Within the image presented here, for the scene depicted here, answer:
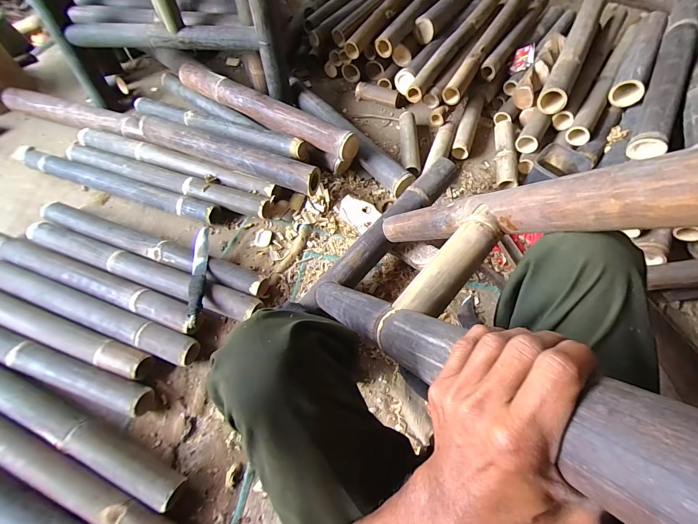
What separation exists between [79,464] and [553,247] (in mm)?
849

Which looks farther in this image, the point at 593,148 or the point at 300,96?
the point at 300,96

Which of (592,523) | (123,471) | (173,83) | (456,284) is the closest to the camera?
(592,523)

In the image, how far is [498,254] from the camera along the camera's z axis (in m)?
0.812

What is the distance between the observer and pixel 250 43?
0.906 meters

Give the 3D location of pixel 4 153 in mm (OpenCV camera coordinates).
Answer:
(-1089, -343, 1008)

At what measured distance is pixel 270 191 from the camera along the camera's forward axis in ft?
2.862

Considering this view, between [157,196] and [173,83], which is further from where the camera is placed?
[173,83]

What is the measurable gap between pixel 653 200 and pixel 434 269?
21.0cm

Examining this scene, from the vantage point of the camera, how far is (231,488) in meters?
0.599

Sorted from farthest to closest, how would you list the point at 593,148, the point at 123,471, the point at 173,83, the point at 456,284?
the point at 173,83 > the point at 593,148 > the point at 123,471 > the point at 456,284

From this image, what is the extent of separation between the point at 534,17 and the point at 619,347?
4.397 feet

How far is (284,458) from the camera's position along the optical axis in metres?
0.254

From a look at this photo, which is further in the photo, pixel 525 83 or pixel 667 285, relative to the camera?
pixel 525 83

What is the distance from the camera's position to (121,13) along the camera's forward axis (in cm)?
96.6

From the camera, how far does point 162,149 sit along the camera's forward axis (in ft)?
3.003

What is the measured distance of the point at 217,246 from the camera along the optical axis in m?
0.849

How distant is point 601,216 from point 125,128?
118.7 centimetres

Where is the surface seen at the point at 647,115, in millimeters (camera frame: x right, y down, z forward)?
(745, -366, 797)

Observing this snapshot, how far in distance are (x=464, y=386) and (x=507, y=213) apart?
267 millimetres

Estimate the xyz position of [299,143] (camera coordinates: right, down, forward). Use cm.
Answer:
(-13.6, -32.1, 86.8)

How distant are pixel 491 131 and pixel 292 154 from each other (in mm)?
639

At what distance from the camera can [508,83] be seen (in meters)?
0.999
